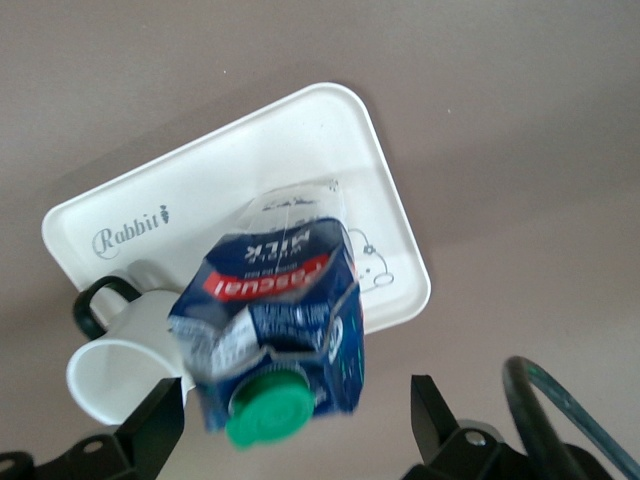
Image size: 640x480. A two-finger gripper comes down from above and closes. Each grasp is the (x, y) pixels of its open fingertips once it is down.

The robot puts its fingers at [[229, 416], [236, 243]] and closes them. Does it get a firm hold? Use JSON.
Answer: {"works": true}

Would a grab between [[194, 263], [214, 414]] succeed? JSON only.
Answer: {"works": true}

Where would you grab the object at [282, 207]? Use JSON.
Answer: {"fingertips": [[170, 365], [360, 292]]}

